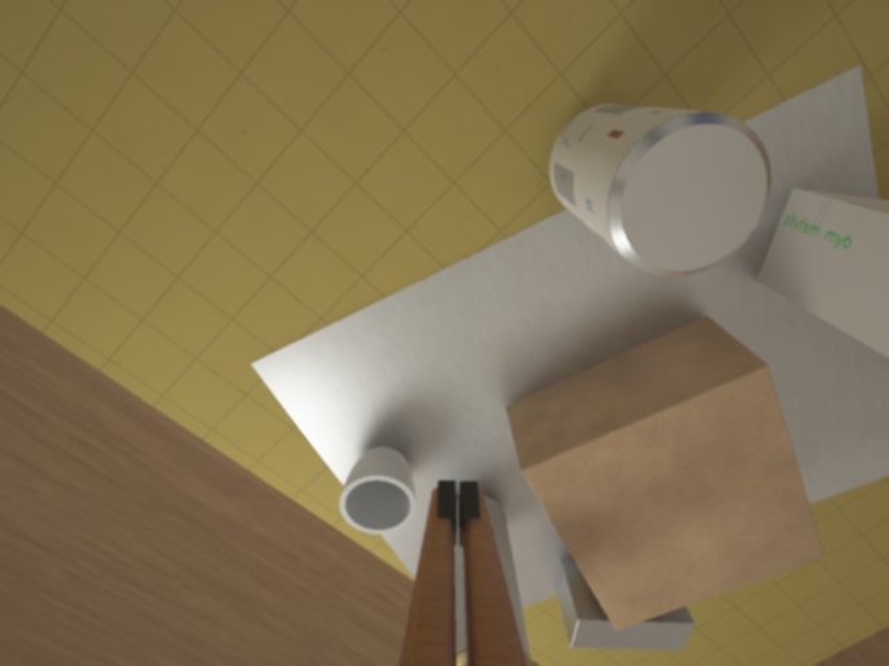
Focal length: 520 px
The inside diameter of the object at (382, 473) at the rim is 2 in.
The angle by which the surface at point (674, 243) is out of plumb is 90 deg.
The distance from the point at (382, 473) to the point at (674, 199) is 10 in.
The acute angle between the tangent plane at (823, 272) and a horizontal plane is 90 deg.
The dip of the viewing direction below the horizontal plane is 65 deg.
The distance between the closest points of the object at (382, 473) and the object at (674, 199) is 8 in.
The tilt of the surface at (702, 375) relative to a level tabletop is 90 deg.
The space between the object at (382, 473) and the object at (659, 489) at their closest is 3 in.
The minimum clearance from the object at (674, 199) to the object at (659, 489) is 4 in.
